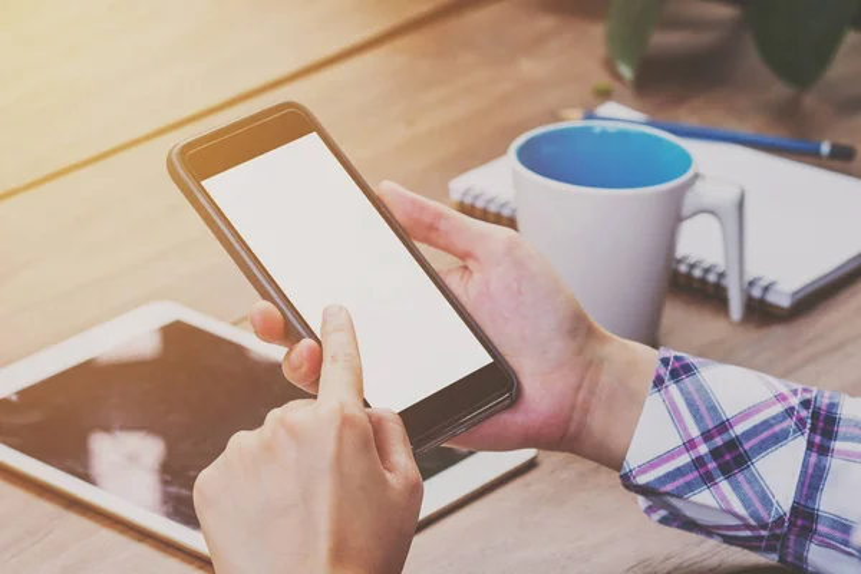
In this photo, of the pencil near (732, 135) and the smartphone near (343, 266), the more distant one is the pencil.
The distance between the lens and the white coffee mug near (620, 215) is 0.726 m.
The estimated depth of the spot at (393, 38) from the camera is 1.111 m.
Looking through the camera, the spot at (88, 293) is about 0.819 m away.
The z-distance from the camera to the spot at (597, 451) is 0.713 m.
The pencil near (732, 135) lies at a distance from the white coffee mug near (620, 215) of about 0.215 m.
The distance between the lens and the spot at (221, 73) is 1.051 m.
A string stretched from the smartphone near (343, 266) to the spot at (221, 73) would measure 0.387 m.
